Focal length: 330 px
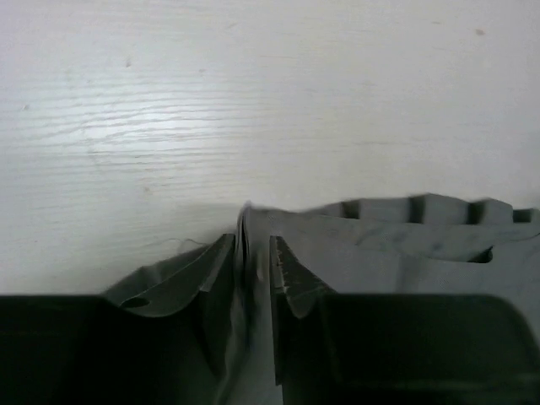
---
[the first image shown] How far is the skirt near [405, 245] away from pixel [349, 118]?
roughly 3.9 inches
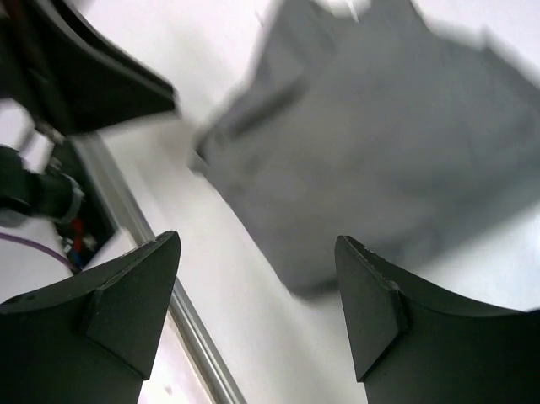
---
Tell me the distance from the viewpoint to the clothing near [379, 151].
11.3 inches or so.
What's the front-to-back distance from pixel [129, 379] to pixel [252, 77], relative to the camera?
By about 10.4 inches.
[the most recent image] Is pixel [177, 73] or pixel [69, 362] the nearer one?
Pixel [69, 362] is closest.
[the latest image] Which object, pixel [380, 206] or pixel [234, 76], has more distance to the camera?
Pixel [234, 76] is the farther one.
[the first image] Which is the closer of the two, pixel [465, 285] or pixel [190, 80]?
Looks like pixel [190, 80].
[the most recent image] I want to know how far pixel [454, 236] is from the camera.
Depth: 9.8 inches.
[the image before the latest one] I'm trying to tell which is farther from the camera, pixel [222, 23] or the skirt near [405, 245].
The skirt near [405, 245].
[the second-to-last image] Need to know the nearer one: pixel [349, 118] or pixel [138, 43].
pixel [138, 43]
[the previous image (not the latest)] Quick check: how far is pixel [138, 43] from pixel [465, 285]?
The distance is about 11.2 inches.
